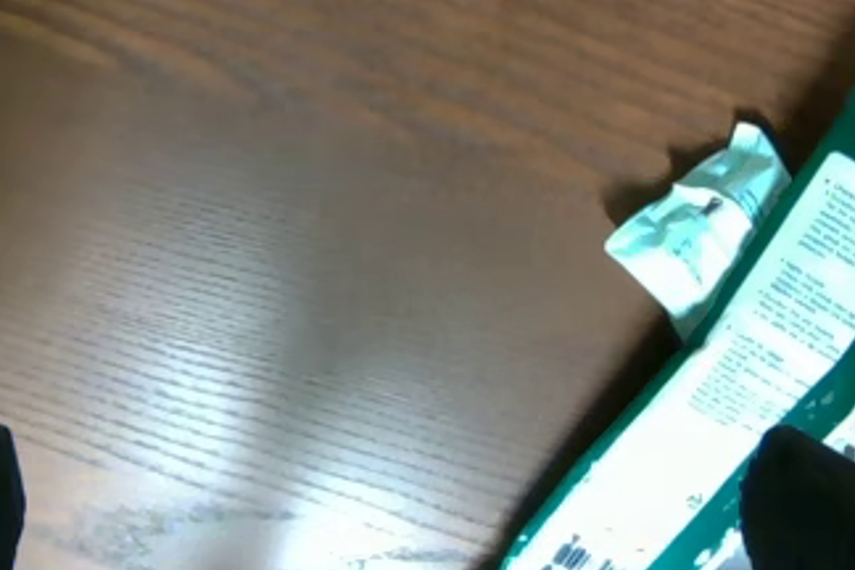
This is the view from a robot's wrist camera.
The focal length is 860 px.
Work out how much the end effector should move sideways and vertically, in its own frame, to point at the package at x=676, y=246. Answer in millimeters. right: 127 mm, down: 113 mm
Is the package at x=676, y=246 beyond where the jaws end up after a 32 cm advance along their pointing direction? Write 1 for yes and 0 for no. 0
